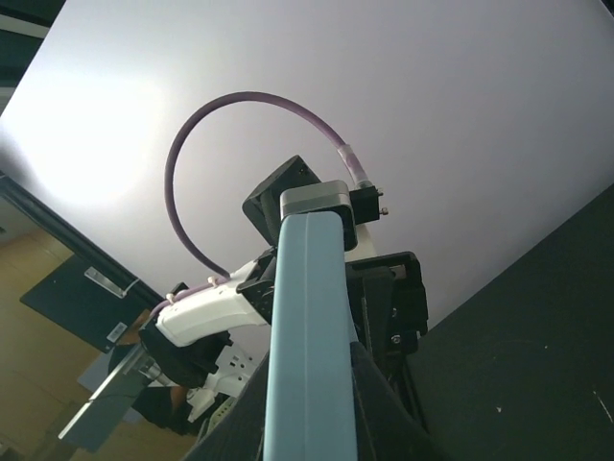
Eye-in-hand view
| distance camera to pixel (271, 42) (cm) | 67.1 |
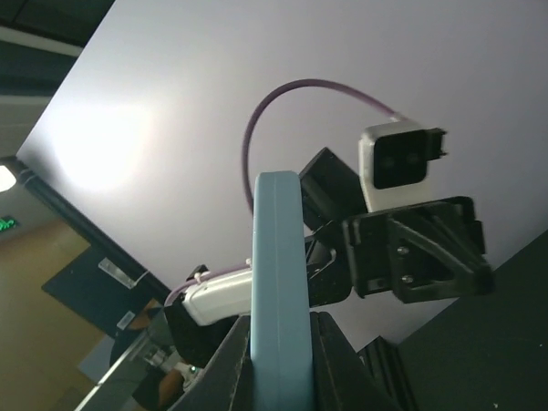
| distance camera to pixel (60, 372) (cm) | 314.3 |
